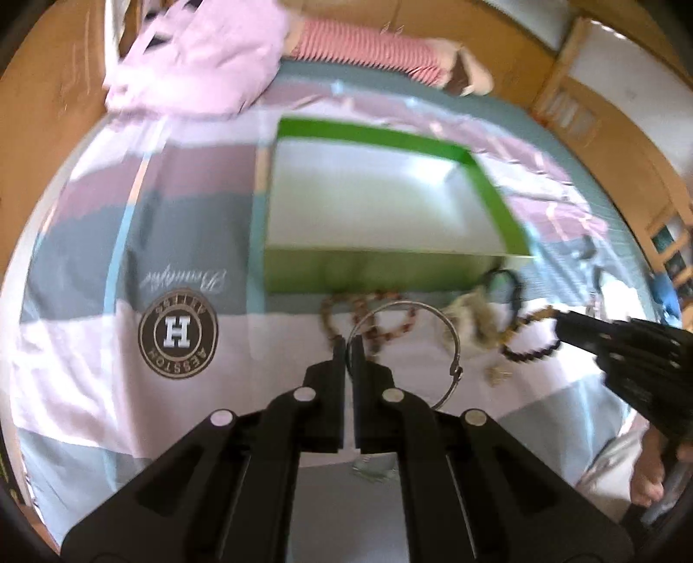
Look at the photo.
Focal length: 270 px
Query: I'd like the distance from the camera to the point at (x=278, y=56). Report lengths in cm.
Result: 46.5
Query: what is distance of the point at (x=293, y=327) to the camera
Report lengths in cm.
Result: 22.2
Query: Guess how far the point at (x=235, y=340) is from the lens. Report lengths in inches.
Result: 8.0
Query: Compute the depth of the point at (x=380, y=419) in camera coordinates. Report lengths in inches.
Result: 2.8
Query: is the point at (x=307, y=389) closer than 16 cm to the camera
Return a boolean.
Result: true
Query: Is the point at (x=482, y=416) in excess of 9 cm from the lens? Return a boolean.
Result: false
